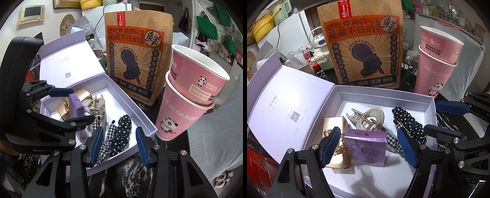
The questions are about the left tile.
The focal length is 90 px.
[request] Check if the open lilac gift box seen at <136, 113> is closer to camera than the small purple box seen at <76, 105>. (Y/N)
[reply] N
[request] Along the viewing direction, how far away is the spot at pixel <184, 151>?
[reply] about 6.4 cm
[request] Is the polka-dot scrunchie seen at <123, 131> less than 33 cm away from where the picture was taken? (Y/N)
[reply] Y
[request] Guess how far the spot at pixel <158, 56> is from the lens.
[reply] about 15.3 cm
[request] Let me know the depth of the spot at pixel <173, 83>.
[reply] about 9.9 cm
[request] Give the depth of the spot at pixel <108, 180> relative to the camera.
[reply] about 13.4 cm
